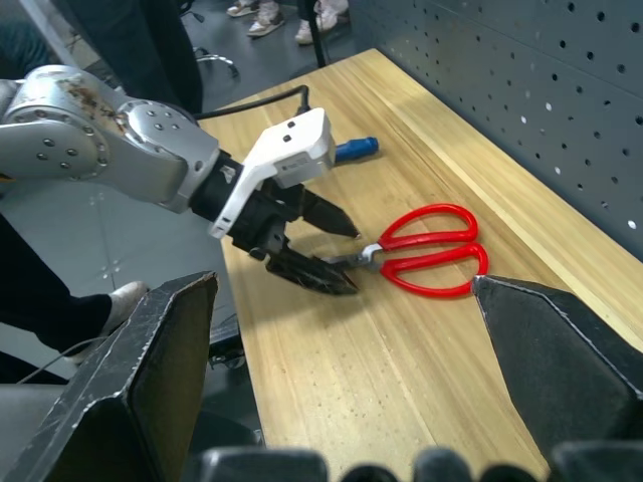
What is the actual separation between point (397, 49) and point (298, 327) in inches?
16.77

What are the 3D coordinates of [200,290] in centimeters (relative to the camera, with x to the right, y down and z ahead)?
(-2.6, 1.1, 9.1)

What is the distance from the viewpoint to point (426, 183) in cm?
38.1

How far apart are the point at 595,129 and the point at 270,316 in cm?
27.9

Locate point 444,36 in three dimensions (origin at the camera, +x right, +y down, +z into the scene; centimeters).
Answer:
(14.0, -22.2, 42.7)

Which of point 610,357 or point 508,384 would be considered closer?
point 610,357

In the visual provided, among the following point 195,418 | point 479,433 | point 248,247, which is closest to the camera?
point 195,418

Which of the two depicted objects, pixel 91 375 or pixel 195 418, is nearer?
pixel 91 375

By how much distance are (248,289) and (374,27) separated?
0.464 metres

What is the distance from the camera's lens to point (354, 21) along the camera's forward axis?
25.72 inches

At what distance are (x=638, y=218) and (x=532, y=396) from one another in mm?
279

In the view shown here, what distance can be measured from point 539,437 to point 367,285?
0.240m

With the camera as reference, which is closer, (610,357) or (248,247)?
(610,357)

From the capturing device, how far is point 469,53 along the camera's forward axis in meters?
0.395

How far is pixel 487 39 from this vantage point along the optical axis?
0.362 meters

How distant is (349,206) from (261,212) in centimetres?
12.5

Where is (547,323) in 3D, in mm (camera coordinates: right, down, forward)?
(44, 16, 75)

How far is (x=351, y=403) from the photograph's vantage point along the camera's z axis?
0.841 feet

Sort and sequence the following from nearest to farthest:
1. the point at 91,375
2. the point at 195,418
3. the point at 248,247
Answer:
the point at 91,375
the point at 195,418
the point at 248,247

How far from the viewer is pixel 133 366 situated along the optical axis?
0.062 metres

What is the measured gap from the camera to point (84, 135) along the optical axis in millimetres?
230

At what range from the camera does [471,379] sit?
0.251 meters

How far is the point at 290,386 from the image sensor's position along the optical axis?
271 millimetres
